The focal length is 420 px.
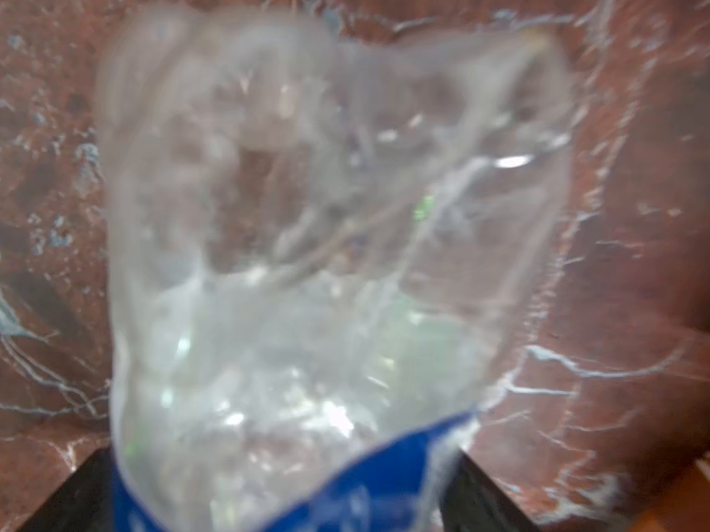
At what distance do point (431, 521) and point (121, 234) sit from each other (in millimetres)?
121

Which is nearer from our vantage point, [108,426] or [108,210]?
[108,210]

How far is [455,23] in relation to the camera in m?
0.081

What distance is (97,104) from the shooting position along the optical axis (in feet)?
0.229

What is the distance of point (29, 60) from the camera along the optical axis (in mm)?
64

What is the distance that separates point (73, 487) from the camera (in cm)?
7.4

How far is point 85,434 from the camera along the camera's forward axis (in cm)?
9.8

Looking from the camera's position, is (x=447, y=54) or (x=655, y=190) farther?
(x=655, y=190)

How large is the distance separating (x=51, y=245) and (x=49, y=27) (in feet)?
0.131

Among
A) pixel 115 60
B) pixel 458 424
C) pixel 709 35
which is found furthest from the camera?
pixel 458 424

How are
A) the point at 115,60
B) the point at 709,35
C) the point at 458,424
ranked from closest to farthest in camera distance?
the point at 115,60, the point at 709,35, the point at 458,424

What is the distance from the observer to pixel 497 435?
12.8cm

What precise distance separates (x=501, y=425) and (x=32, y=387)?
122 millimetres

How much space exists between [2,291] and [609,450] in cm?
16.6

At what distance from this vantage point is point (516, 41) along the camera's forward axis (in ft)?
0.280

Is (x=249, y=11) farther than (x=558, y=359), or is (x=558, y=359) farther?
(x=558, y=359)

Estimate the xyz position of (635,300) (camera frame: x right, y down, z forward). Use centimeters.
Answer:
(6.7, 0.7, 11.9)

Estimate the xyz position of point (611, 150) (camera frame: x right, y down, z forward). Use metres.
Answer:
(0.053, -0.024, 0.100)

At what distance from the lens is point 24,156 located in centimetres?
7.0

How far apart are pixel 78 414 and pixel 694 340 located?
160mm

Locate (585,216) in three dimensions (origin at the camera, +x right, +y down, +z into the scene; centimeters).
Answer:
(5.0, -1.1, 10.5)

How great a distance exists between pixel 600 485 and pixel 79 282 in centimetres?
15.7

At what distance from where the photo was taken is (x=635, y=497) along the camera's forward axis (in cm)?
15.2
